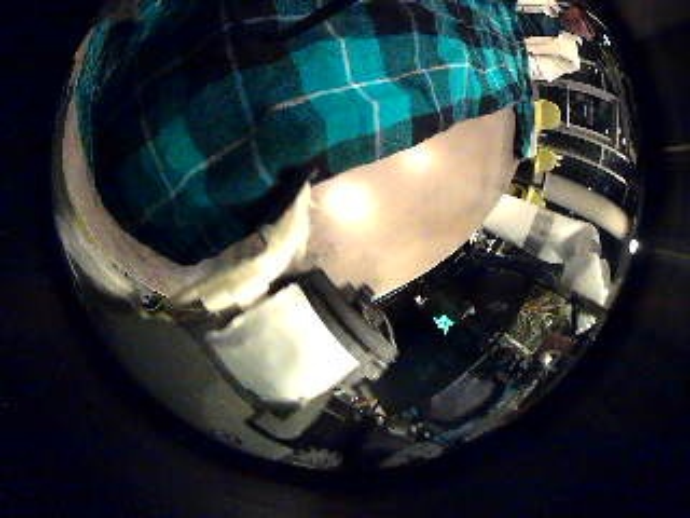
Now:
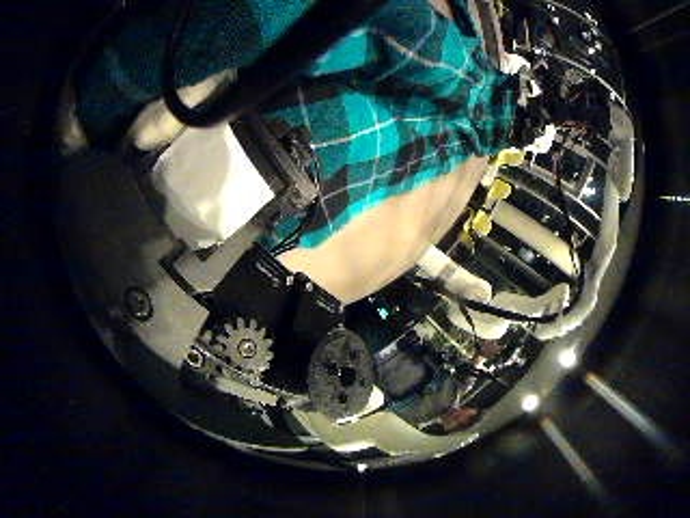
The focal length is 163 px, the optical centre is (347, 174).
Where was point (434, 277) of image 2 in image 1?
[520, 242]
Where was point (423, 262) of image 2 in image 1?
[498, 220]
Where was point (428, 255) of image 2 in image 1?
[502, 207]
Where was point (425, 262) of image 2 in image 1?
[501, 219]
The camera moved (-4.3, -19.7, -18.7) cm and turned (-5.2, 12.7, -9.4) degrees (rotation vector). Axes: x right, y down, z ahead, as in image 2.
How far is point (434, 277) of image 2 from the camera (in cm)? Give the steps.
Same point in image 1: (520, 242)
Lens distortion: too large to triangulate
Depth ≈ 46.3 cm
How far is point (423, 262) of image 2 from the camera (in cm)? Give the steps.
Same point in image 1: (498, 220)
Lens distortion: too large to triangulate
Depth ≈ 50.0 cm
